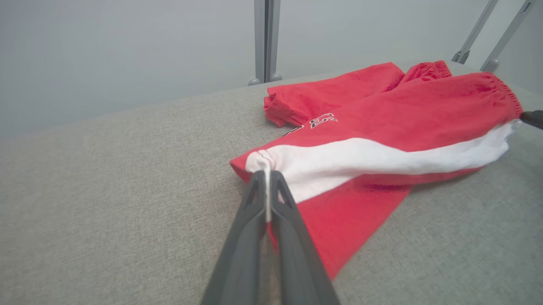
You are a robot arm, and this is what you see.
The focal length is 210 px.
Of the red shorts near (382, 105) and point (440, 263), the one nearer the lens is point (440, 263).
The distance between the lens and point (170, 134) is 215 mm.
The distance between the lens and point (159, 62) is 460 mm.
